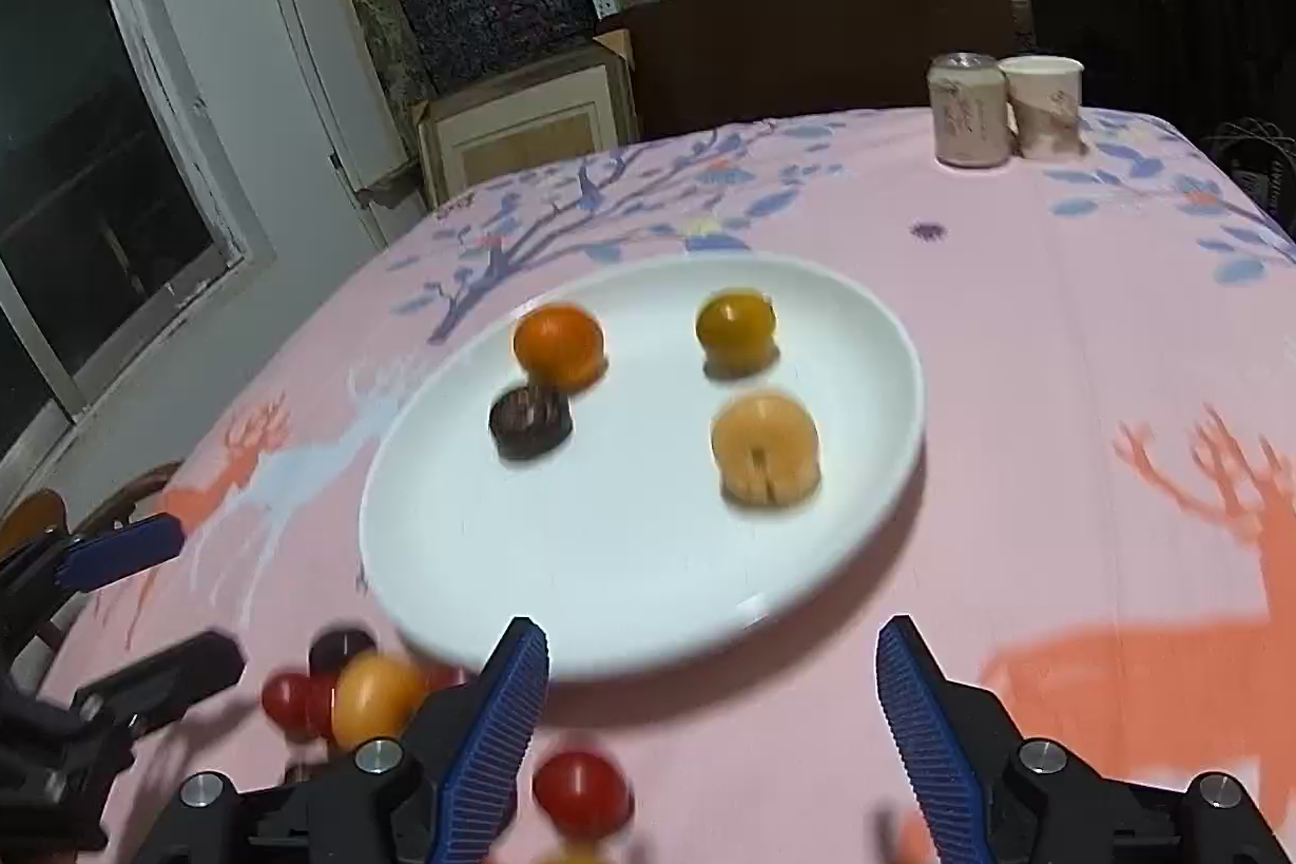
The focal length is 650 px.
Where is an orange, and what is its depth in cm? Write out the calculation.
Pixel: (555, 342)
Endpoints: (514, 348), (603, 348)
Span in pixels = 603 − 514 = 89 px
Real span ≈ 4.7 cm
Depth = focal length × real span / span in pixels = 650 × 4.7 / 89 = 34.3 cm
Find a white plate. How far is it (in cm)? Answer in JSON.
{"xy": [614, 537], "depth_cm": 26.3}
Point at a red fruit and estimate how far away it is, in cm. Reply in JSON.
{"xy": [584, 794], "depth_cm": 16.9}
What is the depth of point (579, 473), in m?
0.30
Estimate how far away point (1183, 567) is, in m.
0.19
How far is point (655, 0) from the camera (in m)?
1.20
